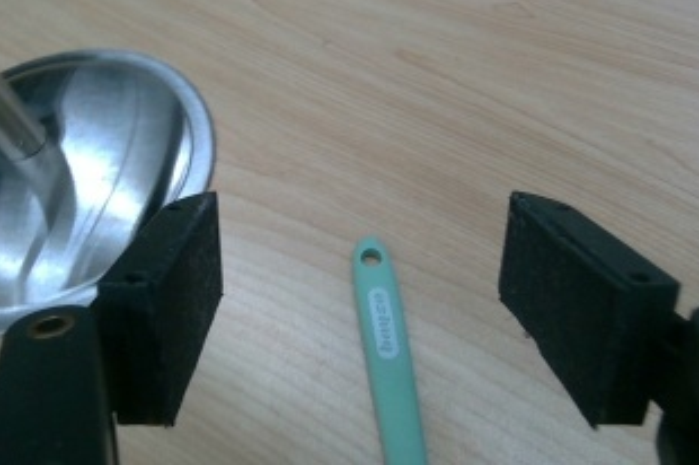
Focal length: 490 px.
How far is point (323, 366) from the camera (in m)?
0.17
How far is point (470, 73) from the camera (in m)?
0.23
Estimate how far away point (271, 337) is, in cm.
17.2
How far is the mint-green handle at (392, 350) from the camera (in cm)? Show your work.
Physical size ≈ 1.4 cm
Edges: (367, 355), (409, 348)
Apparent size = √((409 − 367)² + (355 − 348)²) = 43 px
Distance from the camera = focal length × physical size ÷ apparent size = 490 × 1.4 ÷ 43 = 16.0 cm
